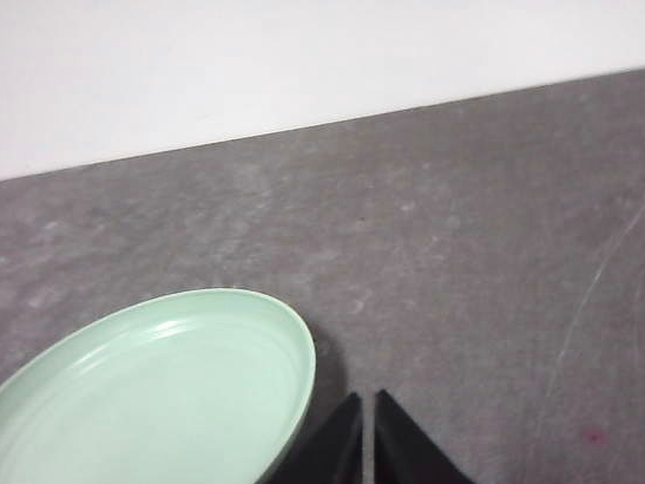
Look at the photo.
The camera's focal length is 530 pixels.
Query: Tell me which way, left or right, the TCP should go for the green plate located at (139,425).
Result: left
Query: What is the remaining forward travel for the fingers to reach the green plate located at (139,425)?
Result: 15.3 cm
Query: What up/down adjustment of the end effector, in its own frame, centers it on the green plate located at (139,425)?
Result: down: 11.6 cm
